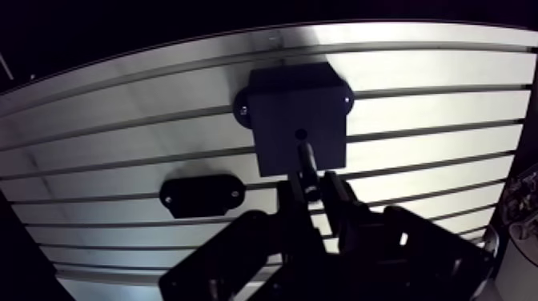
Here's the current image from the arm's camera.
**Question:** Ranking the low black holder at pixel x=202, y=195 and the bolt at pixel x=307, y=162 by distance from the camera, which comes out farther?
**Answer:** the low black holder

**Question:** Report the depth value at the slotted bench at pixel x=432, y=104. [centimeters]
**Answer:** approx. 29.4 centimeters

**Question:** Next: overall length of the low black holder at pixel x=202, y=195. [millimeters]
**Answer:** approx. 103 millimeters

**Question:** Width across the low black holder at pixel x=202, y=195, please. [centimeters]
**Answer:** approx. 4.6 centimeters

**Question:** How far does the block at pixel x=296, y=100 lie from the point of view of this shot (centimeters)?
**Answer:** approx. 22.4 centimeters

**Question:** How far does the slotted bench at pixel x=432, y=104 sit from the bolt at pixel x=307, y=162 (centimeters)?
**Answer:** approx. 20.2 centimeters

